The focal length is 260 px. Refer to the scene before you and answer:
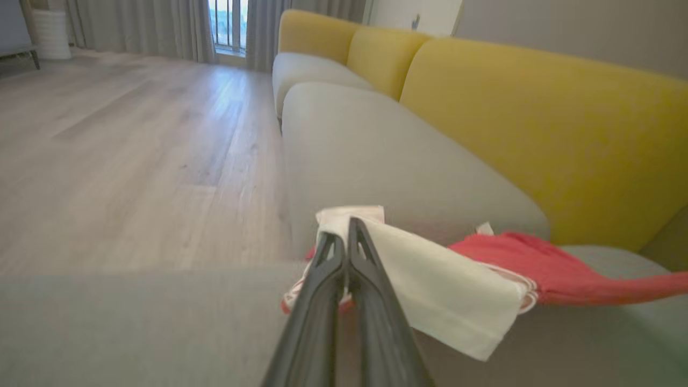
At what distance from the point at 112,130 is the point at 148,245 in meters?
0.865

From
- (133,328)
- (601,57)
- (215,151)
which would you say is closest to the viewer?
(133,328)

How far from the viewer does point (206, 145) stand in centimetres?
125.8

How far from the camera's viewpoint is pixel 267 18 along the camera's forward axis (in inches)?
107.76

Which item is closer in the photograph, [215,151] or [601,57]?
[601,57]

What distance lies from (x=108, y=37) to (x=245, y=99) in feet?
6.183

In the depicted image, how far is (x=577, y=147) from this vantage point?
23.44 inches

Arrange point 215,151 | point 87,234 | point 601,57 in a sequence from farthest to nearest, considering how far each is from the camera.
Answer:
point 215,151, point 601,57, point 87,234

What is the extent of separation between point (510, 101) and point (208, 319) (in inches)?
36.34

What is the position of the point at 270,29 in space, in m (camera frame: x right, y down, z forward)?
(-0.795, -1.912, 2.801)

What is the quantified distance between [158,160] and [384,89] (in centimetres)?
123.1

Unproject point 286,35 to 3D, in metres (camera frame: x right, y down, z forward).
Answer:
(-0.483, -1.434, 2.187)

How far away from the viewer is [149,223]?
0.784m

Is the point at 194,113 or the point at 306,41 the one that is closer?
the point at 194,113

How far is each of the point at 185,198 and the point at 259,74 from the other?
2.381 metres

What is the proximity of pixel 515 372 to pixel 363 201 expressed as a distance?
317mm

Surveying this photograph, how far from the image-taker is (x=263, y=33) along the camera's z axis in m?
2.817

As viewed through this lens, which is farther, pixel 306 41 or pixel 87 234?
pixel 306 41

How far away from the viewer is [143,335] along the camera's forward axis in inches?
7.94

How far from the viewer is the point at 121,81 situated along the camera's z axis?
1.817 meters

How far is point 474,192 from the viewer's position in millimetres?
571

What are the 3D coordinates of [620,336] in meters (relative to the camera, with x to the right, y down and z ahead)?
(0.311, 0.148, 0.276)

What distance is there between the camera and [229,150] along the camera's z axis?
1.256 m
